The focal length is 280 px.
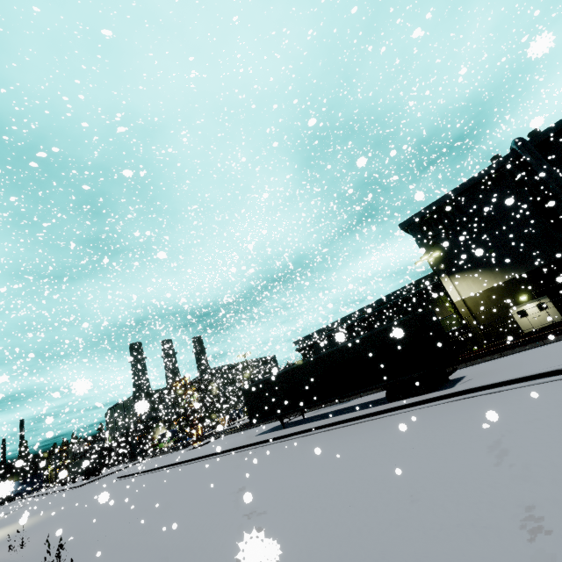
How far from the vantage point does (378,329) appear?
1515 cm

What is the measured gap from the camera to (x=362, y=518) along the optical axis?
5.11 m

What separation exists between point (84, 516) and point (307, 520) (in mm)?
17004

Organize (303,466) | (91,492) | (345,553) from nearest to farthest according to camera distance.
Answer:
1. (345,553)
2. (303,466)
3. (91,492)

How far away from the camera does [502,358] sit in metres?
16.8

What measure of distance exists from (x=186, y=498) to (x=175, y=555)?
18.6ft

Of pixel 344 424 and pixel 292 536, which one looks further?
pixel 344 424

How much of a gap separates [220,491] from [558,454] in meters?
10.3

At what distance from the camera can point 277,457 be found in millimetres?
12719

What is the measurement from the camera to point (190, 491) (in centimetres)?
1233

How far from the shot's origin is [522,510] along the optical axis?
3.84m

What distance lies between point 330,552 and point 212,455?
1920 centimetres

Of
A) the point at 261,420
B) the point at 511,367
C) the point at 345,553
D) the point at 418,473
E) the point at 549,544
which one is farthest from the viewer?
the point at 261,420

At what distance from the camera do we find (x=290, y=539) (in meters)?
5.29

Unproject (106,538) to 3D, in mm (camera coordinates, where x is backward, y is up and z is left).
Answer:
(-9766, -8957, 6058)

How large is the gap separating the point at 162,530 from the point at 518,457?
9.58 m

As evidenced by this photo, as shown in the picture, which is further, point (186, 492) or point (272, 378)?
point (186, 492)

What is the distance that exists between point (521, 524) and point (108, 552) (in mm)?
10582

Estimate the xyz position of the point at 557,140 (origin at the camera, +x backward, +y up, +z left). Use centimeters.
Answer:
(-2561, 1284, -2517)

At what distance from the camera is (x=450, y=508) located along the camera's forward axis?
4.44m

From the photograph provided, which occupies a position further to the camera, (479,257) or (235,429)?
(235,429)

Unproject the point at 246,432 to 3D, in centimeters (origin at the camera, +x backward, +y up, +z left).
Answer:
(-3003, -1619, 371)

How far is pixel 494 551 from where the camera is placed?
3320mm
